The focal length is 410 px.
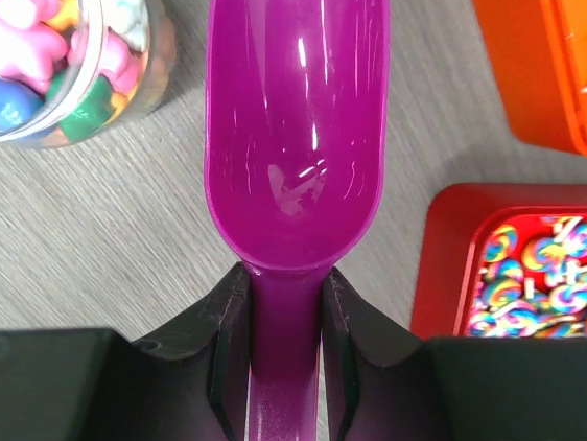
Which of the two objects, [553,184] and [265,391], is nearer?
[265,391]

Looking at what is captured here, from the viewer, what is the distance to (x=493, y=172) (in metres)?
0.25

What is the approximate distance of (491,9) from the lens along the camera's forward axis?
0.685 feet

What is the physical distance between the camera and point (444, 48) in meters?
0.23

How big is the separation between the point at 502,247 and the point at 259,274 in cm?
20.2

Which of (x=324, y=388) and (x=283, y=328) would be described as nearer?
(x=283, y=328)

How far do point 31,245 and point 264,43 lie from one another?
0.19 metres

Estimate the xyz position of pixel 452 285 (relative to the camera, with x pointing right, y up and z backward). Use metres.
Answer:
(0.088, -0.036, -0.225)

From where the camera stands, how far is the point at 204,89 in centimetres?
21.5

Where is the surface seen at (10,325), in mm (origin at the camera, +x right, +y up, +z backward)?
(-168, -62, -240)

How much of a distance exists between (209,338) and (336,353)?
2.7 centimetres

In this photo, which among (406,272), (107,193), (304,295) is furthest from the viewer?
(406,272)

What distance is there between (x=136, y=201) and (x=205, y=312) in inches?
5.91

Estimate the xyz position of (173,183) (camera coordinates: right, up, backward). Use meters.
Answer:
(-0.067, 0.021, -0.228)

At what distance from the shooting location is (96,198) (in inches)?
8.85

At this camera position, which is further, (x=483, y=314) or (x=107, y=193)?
(x=483, y=314)

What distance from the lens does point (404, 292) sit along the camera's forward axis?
0.27m

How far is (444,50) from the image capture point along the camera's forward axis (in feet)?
0.74

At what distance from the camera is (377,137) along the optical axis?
124 millimetres

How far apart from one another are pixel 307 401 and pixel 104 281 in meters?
0.16

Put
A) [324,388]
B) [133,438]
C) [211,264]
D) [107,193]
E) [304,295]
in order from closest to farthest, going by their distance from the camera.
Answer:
[133,438] → [304,295] → [107,193] → [211,264] → [324,388]

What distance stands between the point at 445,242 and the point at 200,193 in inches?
5.62

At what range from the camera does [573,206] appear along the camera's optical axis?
20.9 centimetres
